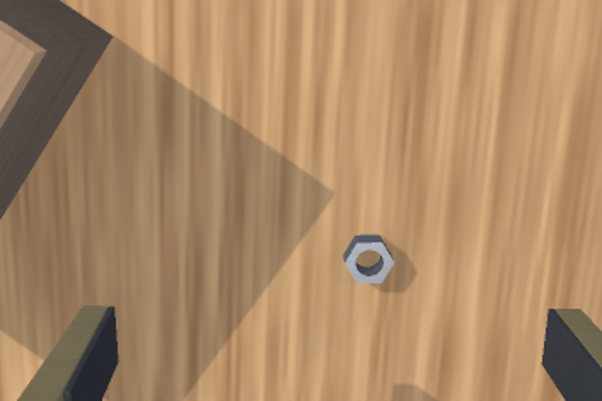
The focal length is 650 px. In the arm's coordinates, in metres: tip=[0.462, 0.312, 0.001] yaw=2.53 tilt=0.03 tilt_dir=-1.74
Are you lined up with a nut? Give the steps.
Nut: at (369, 272)
Where the gripper would land: (320, 233)
Gap right in the picture ~ 0.015 m
Gap up in the picture ~ -0.010 m
Picture right, in the arm's axes = (cos(yaw), sin(yaw)) = (cos(2.53), sin(2.53)) = (-0.819, 0.574)
Picture up, in the arm's axes = (-sin(yaw), cos(yaw)) = (-0.574, -0.819)
Move = gap right * picture right + gap up * picture up = 0.015 * (-0.819, 0.574) + (-0.010) * (-0.574, -0.819) = (-0.007, 0.017) m
New position = tip + move = (0.462, 0.312) + (-0.007, 0.017) = (0.455, 0.329) m
Length of the move = sqrt((-0.007)**2 + 0.017**2) = 0.018 m
Lined up (within 0.02 m)? 0.018 < 0.02, so yes
